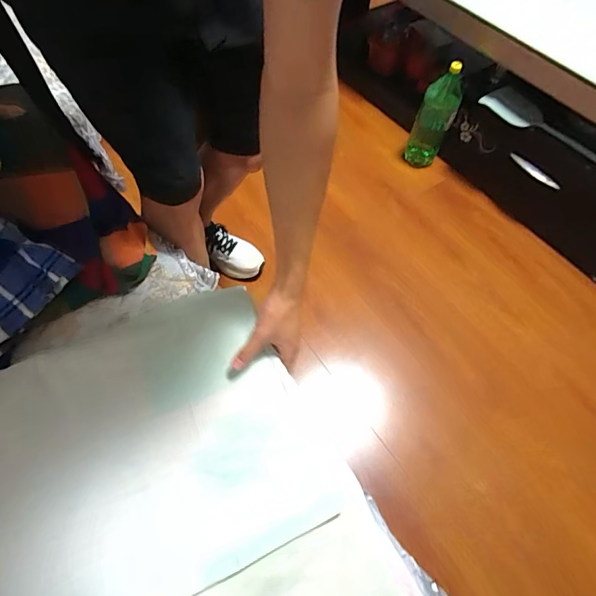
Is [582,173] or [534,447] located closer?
[534,447]

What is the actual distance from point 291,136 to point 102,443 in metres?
0.403

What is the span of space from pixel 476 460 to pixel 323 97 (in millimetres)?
828

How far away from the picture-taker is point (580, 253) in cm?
110.3

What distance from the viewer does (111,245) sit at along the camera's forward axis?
0.603 m

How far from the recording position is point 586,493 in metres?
0.840

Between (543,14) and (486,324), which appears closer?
(486,324)

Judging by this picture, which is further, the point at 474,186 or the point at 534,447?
the point at 474,186

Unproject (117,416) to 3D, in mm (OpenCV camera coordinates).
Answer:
(-219, 144, 477)

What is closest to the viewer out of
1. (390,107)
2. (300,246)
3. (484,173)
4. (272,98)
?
(272,98)

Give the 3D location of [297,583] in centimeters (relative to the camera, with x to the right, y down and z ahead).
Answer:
(-0.1, 30.2, 41.9)

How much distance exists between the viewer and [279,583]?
0.418 m

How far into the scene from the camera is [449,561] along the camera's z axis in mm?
761

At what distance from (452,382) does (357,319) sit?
27.5 cm

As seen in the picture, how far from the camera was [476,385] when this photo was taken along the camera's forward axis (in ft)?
3.156

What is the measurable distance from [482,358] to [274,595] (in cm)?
77.8

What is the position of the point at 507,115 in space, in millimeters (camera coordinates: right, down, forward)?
(581, -504, 1085)

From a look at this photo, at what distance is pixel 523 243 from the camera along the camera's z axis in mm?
1171

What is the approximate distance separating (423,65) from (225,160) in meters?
1.161

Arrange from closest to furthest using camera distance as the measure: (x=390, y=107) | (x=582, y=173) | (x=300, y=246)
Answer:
(x=300, y=246), (x=582, y=173), (x=390, y=107)

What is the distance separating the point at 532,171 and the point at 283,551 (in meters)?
1.139

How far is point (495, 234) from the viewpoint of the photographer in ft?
3.904

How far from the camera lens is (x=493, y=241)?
46.10 inches
